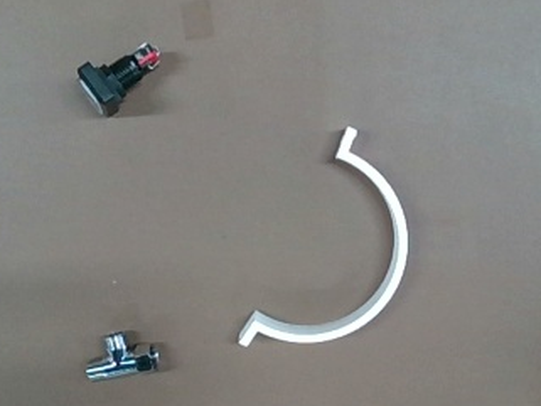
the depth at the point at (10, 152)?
53.8 cm
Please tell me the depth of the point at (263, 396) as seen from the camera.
54.6 cm
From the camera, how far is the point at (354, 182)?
53.5 cm
